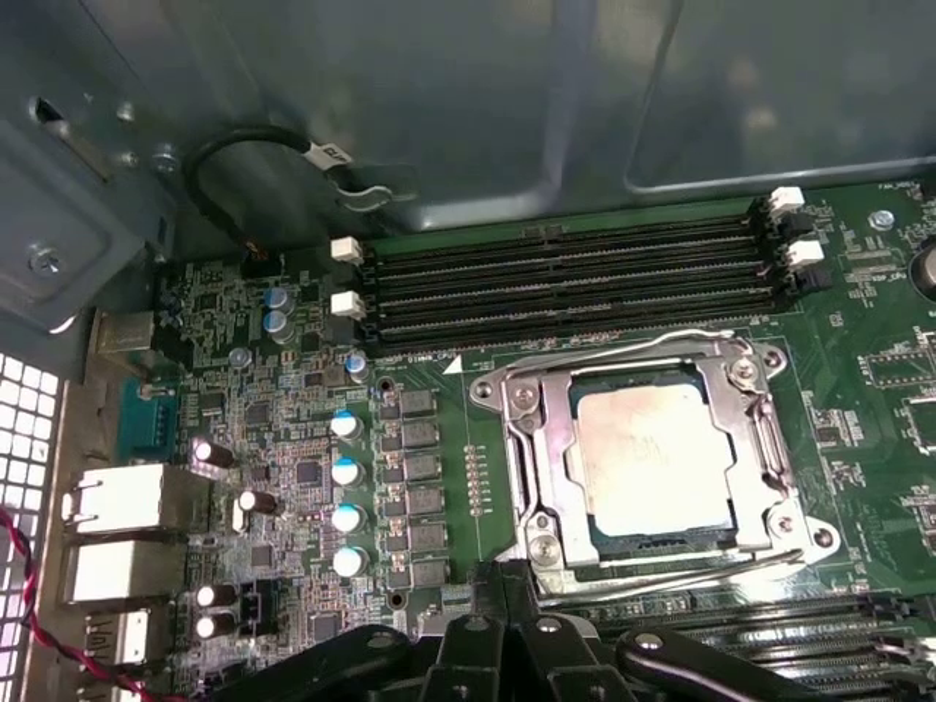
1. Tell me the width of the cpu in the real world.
49mm
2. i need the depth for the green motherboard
187mm
